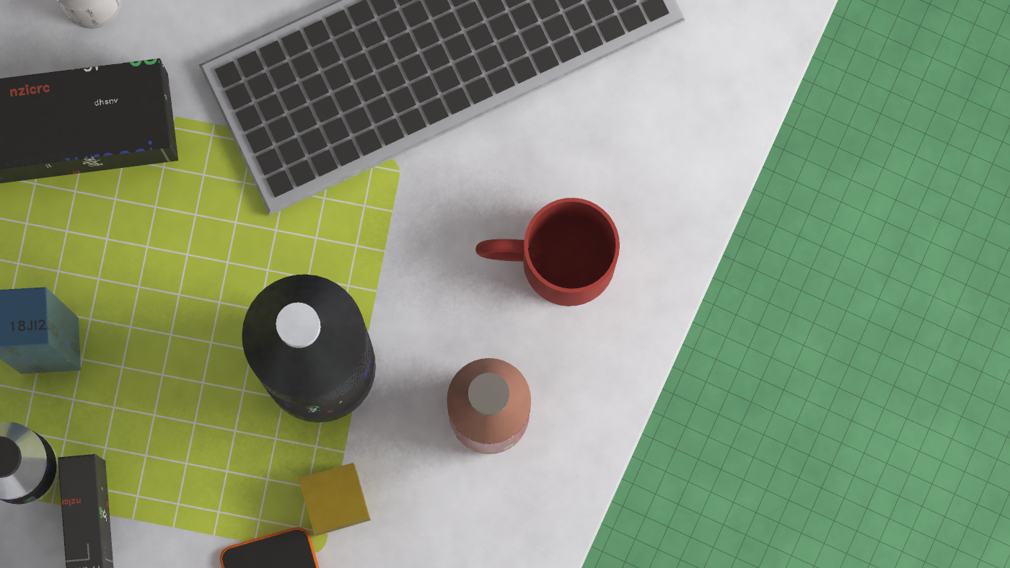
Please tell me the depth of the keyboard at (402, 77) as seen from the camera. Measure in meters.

Approximately 2.85 m

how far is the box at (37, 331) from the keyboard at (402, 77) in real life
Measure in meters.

Approximately 0.39 m

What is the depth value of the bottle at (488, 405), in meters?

Approximately 2.65 m

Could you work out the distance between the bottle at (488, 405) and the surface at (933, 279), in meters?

Approximately 0.99 m

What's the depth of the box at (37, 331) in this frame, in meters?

Approximately 2.63 m

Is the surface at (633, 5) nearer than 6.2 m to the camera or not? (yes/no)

Yes

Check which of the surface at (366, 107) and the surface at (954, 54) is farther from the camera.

The surface at (954, 54)

